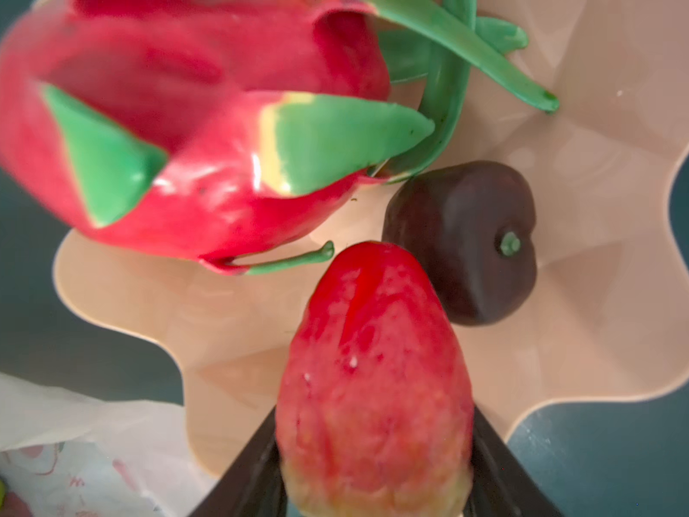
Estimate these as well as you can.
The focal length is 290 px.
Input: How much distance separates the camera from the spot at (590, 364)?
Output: ~10.3 cm
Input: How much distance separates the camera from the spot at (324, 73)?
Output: ~7.3 cm
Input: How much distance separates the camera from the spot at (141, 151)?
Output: ~5.9 cm
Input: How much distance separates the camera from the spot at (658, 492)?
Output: ~15.0 cm
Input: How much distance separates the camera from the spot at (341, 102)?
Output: ~6.8 cm
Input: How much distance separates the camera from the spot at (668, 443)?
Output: ~14.5 cm
